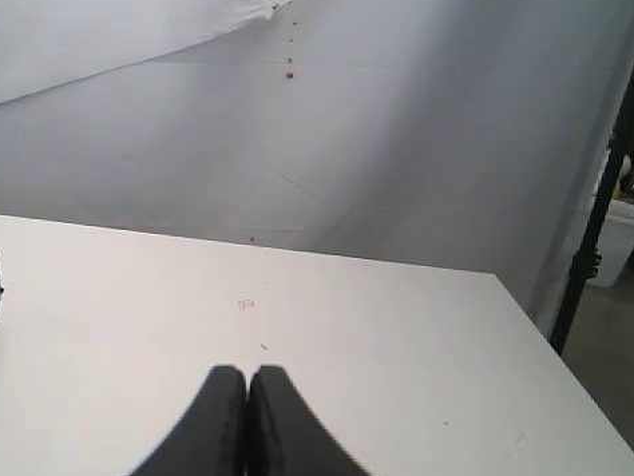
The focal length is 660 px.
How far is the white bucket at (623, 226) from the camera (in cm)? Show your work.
Real span: about 32.3 cm
Opposite edges: (608, 286), (633, 206)
Apparent span = sqrt((633 - 608)^2 + (286 - 206)^2) = 84 px
Distance from the camera = focal length * real span / apparent span = 660 * 32.3 / 84 = 253.8 cm
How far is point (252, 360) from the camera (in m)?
0.516
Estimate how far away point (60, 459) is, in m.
0.393
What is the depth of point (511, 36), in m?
0.906
